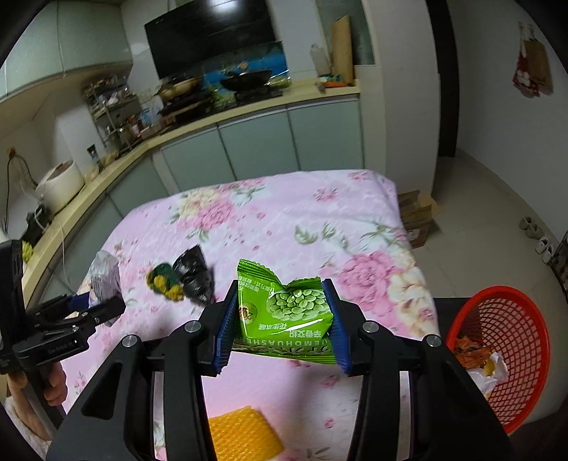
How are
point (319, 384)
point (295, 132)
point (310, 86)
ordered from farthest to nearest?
1. point (310, 86)
2. point (295, 132)
3. point (319, 384)

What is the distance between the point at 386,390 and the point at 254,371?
0.595 feet

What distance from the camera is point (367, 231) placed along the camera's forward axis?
11.44 inches

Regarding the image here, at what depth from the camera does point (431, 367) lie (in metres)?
0.05

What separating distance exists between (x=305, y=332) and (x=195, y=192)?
47.2 cm

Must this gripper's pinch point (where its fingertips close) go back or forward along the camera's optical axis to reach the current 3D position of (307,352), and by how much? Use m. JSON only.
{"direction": "back", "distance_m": 0.041}

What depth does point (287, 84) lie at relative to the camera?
1.28m

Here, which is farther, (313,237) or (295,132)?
(295,132)

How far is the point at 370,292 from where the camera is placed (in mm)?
222

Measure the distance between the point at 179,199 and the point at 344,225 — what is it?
0.38 m

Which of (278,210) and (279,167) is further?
(279,167)

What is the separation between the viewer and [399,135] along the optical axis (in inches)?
31.33

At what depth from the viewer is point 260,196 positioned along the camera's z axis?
1.345 feet

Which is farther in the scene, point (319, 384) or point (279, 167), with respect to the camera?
point (279, 167)

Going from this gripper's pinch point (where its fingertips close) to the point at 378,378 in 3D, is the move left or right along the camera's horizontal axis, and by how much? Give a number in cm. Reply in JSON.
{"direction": "right", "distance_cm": 2.7}

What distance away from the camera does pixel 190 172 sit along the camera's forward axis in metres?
1.14

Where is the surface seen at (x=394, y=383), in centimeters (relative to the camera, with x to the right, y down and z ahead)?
(3.3, 4.4, 4.6)

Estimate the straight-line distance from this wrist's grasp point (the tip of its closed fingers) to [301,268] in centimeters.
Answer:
14.5

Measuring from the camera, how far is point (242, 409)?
0.14 meters

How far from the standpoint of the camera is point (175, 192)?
1222mm

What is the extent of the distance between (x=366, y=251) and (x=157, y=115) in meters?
1.64

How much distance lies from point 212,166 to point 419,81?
1.13 metres

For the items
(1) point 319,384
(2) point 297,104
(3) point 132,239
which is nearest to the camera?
(1) point 319,384

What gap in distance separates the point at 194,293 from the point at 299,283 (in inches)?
7.61

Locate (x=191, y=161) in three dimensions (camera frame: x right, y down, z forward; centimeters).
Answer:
(-50.4, -40.0, 109.9)

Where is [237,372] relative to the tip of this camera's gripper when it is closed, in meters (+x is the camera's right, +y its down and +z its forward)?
(-0.047, 0.108, 0.060)

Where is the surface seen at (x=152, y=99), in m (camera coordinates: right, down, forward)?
(-0.984, -1.021, 1.215)
